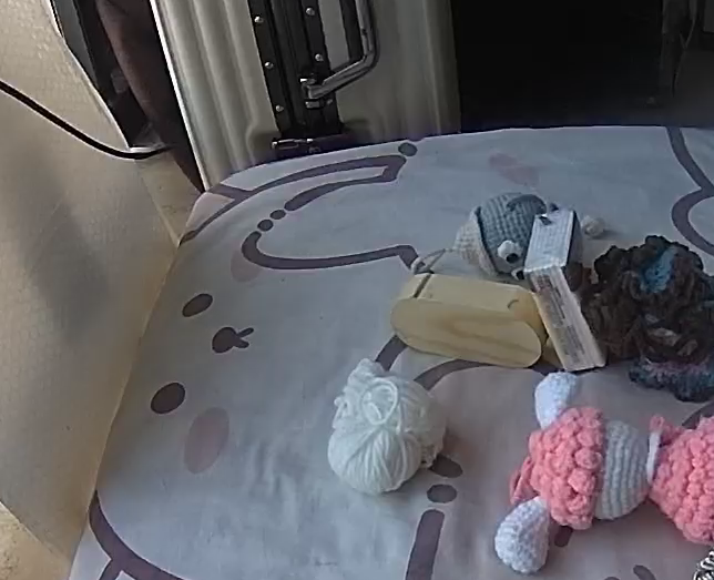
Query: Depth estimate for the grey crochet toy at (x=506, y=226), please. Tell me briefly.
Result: Close to 50.3 cm.
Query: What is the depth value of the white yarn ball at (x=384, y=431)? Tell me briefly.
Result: 39.4 cm, roughly.
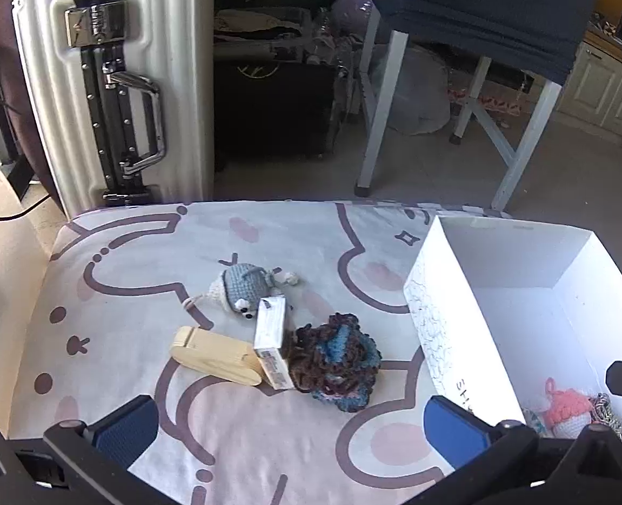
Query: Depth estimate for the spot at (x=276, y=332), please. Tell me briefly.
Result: Close to 32.4 cm.
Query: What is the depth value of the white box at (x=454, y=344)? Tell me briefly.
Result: 34.9 cm, roughly.
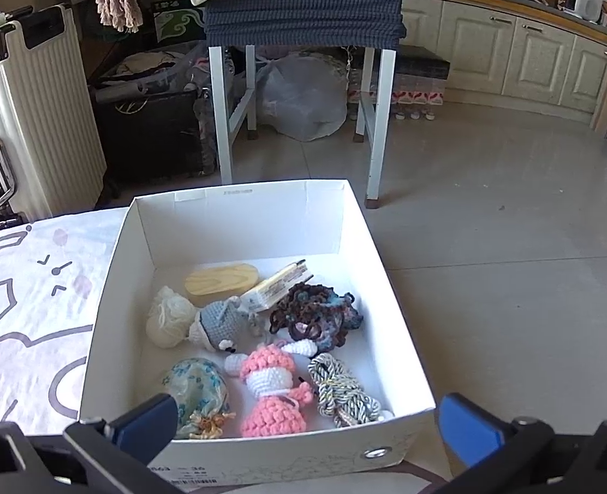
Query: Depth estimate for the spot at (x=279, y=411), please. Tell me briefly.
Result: Close to 32.9 cm.
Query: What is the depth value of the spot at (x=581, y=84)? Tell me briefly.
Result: 151.2 cm, roughly.
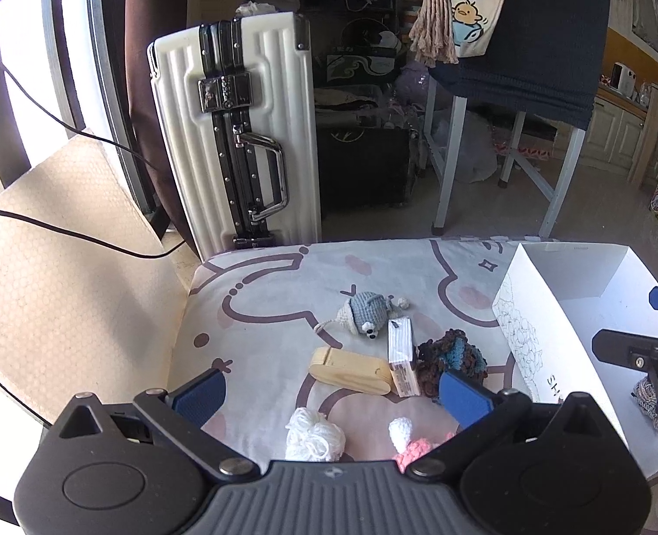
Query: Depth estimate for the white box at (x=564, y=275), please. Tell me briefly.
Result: Close to 39.3 cm.
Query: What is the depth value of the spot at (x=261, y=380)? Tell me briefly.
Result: 35.5 cm, roughly.
